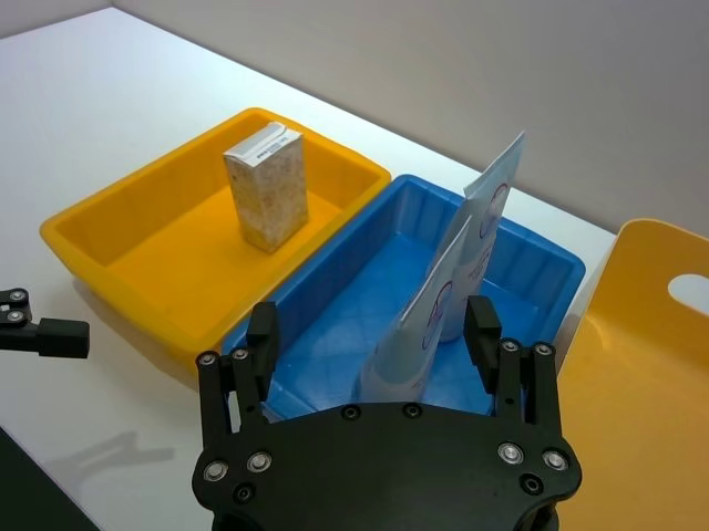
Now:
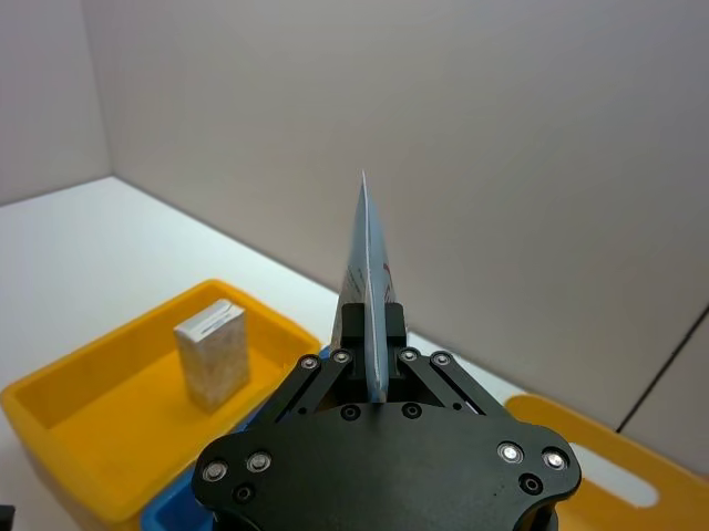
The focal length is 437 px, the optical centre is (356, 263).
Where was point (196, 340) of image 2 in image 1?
[252, 165]
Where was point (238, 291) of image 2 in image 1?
[288, 120]
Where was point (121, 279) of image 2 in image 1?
[147, 118]
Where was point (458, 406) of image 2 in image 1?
on the gripper
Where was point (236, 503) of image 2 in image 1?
on the gripper
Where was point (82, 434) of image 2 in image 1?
[136, 275]
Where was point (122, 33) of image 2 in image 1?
out of view
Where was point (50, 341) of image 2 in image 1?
[83, 183]
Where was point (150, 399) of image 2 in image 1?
[201, 241]
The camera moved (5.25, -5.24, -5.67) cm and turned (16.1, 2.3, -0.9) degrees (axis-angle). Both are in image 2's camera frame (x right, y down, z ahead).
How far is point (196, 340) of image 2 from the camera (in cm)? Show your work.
In image 1: (252, 165)
Lens distortion: small
Without the rotation = (252, 165) rotated by (-16.1, -2.3, 0.9) degrees = (236, 287)
Shift in y = 287 − 340 = -53 px
Pixels from centre = 287 − 263 = 24 px
Depth = (focal length × move down − pixels from centre × move ahead) ÷ shift = (437 × (-5.24) − 24 × (-5.67)) ÷ (-53) = (-2289.88 − (-136.08)) ÷ (-53) = -2153.8 ÷ (-53) = 40.6 cm
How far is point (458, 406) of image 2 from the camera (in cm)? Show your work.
In image 1: it moves with the camera, so can't triangulate
Depth ≈ 13.3 cm
